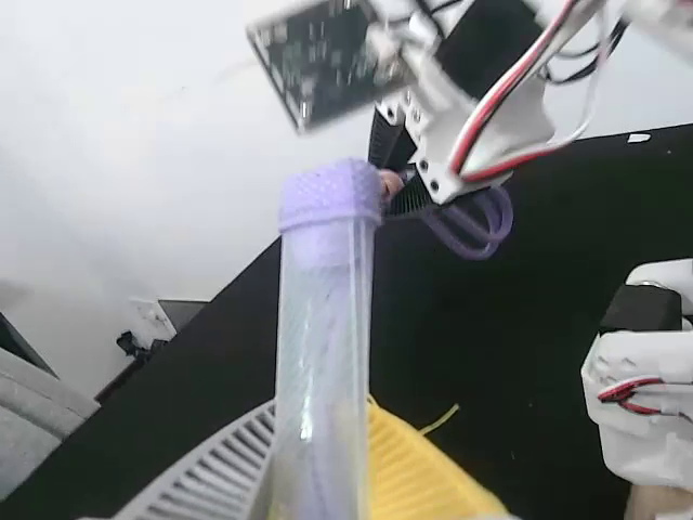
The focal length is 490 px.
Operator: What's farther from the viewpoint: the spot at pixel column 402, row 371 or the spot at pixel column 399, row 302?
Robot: the spot at pixel column 399, row 302
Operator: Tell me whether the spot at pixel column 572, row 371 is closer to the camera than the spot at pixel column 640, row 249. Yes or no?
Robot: yes
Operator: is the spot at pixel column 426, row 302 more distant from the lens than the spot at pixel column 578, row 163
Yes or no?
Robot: no
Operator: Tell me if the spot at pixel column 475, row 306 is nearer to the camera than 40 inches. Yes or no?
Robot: yes
